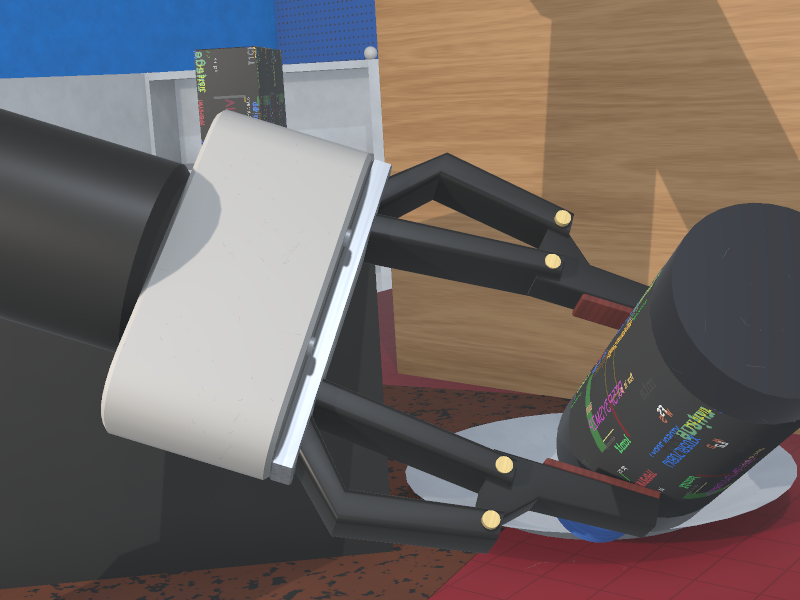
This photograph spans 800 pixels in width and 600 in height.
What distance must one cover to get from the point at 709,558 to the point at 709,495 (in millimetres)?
413

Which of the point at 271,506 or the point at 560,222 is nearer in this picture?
the point at 560,222

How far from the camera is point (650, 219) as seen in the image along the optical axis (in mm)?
994

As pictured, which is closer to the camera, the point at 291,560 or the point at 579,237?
the point at 291,560

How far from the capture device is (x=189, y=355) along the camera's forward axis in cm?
31.1

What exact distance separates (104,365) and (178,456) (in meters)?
0.069

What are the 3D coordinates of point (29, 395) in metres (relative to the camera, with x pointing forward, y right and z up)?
(0.716, -0.214, -0.055)

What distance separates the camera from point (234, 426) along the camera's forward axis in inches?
12.10

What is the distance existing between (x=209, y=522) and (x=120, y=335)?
43.7 cm

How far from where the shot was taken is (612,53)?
39.02 inches

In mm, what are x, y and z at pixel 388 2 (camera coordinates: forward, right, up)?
(1137, -11, 273)

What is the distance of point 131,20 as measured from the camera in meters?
4.477

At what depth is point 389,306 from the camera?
1564mm

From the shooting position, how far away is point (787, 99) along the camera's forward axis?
2.957 feet

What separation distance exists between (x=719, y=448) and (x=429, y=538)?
75 millimetres

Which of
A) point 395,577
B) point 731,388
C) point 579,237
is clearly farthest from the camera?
point 579,237

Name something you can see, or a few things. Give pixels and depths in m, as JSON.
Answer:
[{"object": "bottle", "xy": [697, 368], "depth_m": 0.271}]

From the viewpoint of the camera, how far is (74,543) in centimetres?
73.4
